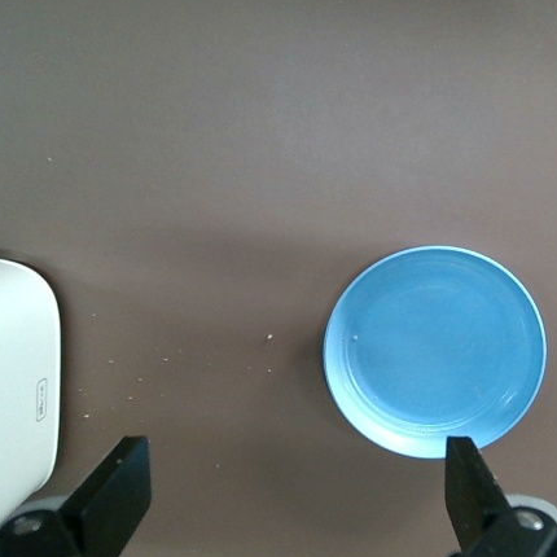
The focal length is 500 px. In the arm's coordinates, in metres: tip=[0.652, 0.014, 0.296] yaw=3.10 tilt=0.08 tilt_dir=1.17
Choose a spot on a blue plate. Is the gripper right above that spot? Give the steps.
Blue plate: pixel (434, 345)
Where the gripper would land: (329, 268)
Offset right in the picture ≈ 0.097 m
Offset up in the picture ≈ -0.072 m
Picture right, in the arm's axes = (cos(yaw), sin(yaw)) = (cos(3.10), sin(3.10)) = (-0.999, 0.042)
Picture up, in the arm's axes = (-sin(yaw), cos(yaw)) = (-0.042, -0.999)
Move = offset right · picture right + offset up · picture up = 0.097 · (-0.999, 0.042) + (-0.072) · (-0.042, -0.999) = (-0.094, 0.076) m
Target = tip + move = (0.652, 0.014) + (-0.094, 0.076) = (0.558, 0.090) m
Length of the move = √((-0.094)² + 0.076²) = 0.121 m
Lined up (within 0.02 m)? 0.121 ≥ 0.02, so no
